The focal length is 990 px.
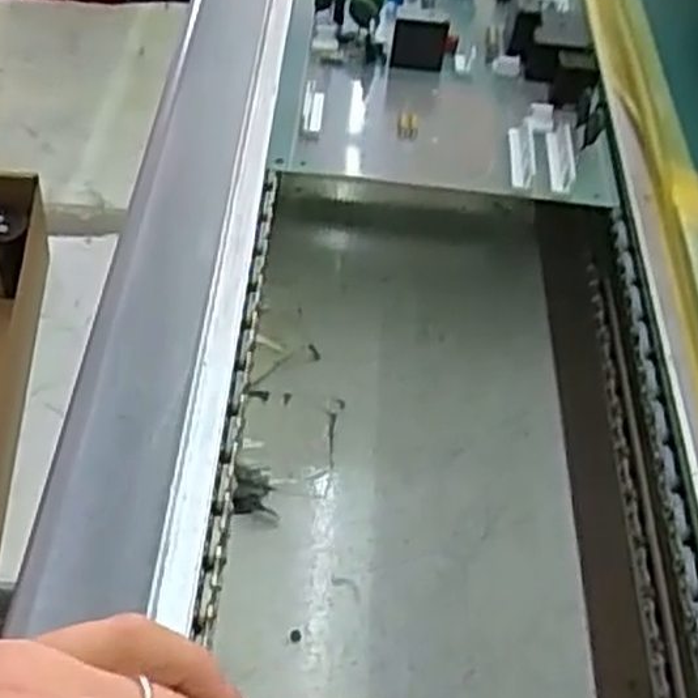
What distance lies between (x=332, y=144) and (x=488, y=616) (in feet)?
0.673

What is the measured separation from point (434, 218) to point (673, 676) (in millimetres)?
334

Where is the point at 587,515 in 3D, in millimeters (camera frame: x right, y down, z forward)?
(103, 72, 434)

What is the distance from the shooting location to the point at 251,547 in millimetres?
403

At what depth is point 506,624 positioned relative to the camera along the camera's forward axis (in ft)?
1.289

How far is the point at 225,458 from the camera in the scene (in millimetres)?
311

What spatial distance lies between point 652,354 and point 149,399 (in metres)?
0.179

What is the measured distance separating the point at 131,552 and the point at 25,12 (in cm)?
79.2

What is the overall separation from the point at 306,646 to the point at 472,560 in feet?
0.263

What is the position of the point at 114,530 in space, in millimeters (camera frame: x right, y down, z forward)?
(-65, 50, 273)

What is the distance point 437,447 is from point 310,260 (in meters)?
0.155

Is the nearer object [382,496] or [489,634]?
[489,634]

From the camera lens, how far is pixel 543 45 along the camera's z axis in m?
0.460

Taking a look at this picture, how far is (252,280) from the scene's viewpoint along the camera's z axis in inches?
14.14

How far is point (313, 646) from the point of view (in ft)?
1.232

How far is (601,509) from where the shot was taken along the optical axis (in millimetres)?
428

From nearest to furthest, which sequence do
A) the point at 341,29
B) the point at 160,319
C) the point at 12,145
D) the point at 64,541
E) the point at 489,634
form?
1. the point at 64,541
2. the point at 160,319
3. the point at 489,634
4. the point at 341,29
5. the point at 12,145

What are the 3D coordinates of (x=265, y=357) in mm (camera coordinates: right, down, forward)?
(-40, 4, 474)

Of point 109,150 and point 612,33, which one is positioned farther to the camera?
point 109,150

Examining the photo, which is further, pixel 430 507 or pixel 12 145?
pixel 12 145

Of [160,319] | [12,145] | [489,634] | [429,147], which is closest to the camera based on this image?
[160,319]

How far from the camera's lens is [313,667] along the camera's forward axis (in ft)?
1.218

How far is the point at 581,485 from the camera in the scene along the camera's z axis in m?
0.447
